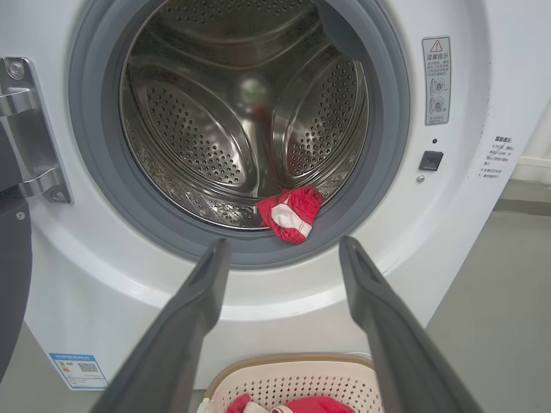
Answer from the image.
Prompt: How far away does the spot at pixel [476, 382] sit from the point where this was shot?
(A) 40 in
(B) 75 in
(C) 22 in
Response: C

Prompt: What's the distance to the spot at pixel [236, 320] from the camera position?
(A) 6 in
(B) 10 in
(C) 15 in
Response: C

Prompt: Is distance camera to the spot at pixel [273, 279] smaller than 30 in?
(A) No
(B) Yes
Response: B

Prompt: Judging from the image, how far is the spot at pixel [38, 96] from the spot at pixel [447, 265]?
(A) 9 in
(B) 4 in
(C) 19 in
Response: C

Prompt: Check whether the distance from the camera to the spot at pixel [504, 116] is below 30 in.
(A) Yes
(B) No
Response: A

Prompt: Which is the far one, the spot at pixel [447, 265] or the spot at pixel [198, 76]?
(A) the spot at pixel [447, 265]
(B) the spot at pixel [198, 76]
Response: B

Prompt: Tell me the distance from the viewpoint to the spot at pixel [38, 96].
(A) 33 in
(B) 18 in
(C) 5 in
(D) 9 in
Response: D

